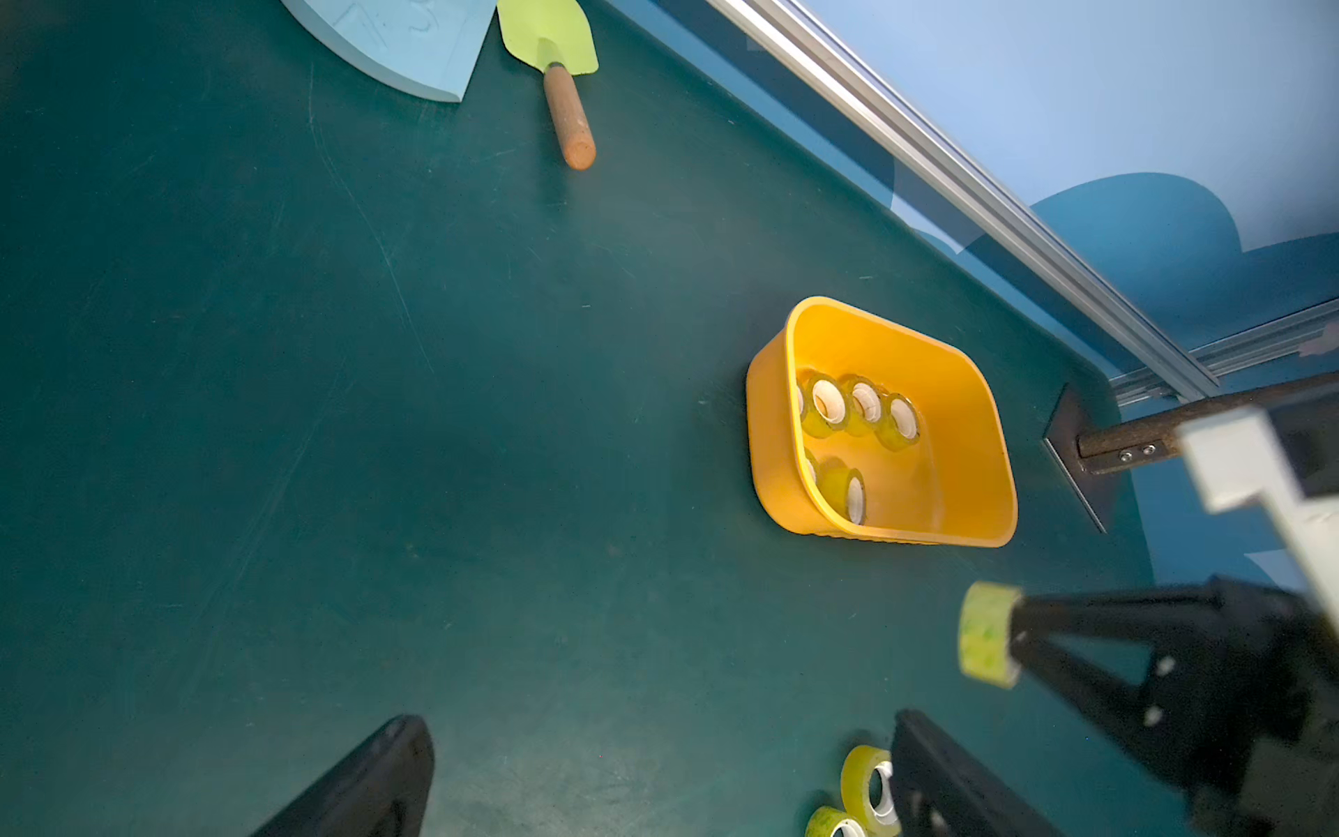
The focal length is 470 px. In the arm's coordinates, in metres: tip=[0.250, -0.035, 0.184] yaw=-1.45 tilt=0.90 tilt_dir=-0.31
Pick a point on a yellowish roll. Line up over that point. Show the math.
Yellowish roll: at (987, 664)
Spot straight below the gripper: (506, 653)
Offset right in the picture ≈ 0.180 m
Offset up in the picture ≈ -0.002 m
Picture right, in the arm's axes = (cos(yaw), sin(yaw)) = (cos(-1.45), sin(-1.45)) = (0.121, -0.993)
Picture up, in the arm's axes = (-sin(yaw), cos(yaw)) = (0.993, 0.121)
Move = offset right * picture right + offset up * picture up = 0.180 * (0.121, -0.993) + (-0.002) * (0.993, 0.121) = (0.020, -0.179) m
New position = tip + move = (0.250, -0.035) + (0.020, -0.179) = (0.270, -0.214) m
Distance to move = sqrt(0.020^2 + (-0.179)^2) = 0.180 m
Lined up before the move (within 0.02 m)? 0.180 >= 0.02, so no
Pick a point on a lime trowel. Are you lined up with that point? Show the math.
Lime trowel: at (546, 27)
Spot straight below the gripper: (506, 653)
Offset right in the picture ≈ -0.015 m (measured parallel to the ground, though from here the point appears right of the landing spot)
Offset up in the picture ≈ 0.408 m
Picture right, in the arm's axes = (cos(yaw), sin(yaw)) = (cos(-1.45), sin(-1.45)) = (0.121, -0.993)
Picture up, in the arm's axes = (-sin(yaw), cos(yaw)) = (0.993, 0.121)
Move = offset right * picture right + offset up * picture up = -0.015 * (0.121, -0.993) + 0.408 * (0.993, 0.121) = (0.403, 0.064) m
New position = tip + move = (0.250, -0.035) + (0.403, 0.064) = (0.653, 0.029) m
Distance to move = sqrt(0.403^2 + 0.064^2) = 0.408 m
Lined up (within 0.02 m)? 0.408 >= 0.02, so no
